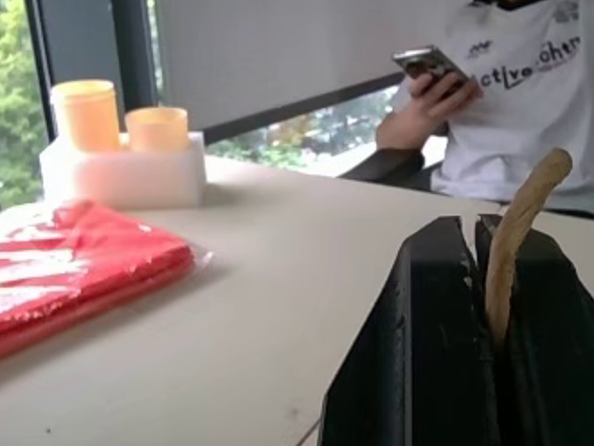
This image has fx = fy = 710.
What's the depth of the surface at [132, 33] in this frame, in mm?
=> I'd say 1071 millimetres.
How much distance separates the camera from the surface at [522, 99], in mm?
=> It's roughly 1028 millimetres from the lens.
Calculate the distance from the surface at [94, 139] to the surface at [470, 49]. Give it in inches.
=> roughly 24 inches
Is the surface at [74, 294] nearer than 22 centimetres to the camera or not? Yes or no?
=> no
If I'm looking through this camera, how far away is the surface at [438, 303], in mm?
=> The surface at [438, 303] sits about 70 millimetres away.
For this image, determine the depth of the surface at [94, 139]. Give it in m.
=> 0.72 metres or so.
